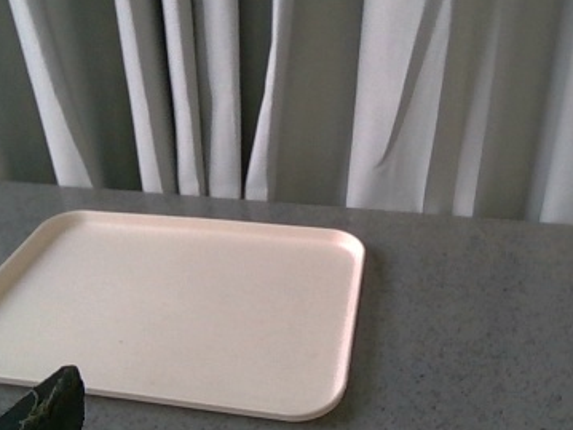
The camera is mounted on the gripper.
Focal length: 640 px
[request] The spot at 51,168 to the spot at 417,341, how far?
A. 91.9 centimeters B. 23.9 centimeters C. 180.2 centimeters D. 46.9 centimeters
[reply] D
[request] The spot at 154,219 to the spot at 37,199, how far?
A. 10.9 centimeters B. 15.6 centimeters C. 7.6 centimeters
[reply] B
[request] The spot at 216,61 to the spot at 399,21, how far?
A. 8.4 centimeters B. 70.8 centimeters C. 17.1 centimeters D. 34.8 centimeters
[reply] C
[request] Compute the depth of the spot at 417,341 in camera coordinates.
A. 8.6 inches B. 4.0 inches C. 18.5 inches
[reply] C
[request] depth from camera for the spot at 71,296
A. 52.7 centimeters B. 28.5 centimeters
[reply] A
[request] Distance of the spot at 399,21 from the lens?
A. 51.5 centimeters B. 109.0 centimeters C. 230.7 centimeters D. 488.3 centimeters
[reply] A
